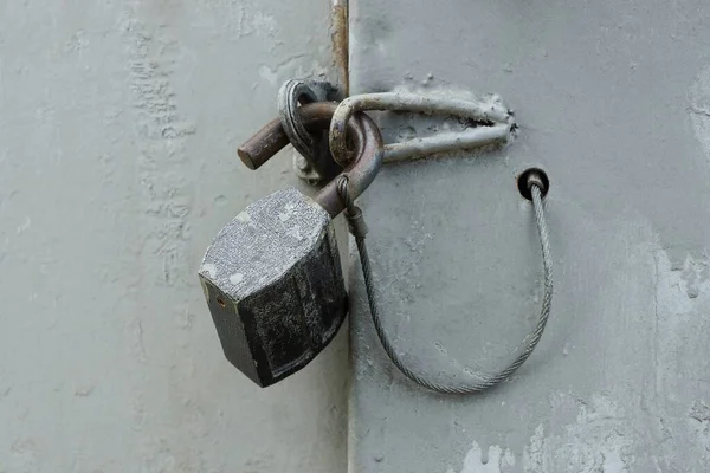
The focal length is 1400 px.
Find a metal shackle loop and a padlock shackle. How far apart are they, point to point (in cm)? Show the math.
Metal shackle loop: pixel (424, 107), depth ≈ 59.6 cm
Padlock shackle: pixel (322, 122), depth ≈ 59.8 cm
Offset across the image ≈ 4.4 cm
Depth offset = 59.8 - 59.6 = 0.2 cm
Total distance = sqrt(offset across the image^2 + depth offset^2) = sqrt(4.4^2 + 0.2^2) = 4.4 cm
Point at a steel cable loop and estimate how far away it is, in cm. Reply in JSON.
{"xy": [483, 378], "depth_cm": 58.5}
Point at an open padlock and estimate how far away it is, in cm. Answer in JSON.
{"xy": [284, 260], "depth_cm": 54.5}
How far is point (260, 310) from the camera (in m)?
0.543
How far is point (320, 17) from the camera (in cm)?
64.8
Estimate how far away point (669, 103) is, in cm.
59.9
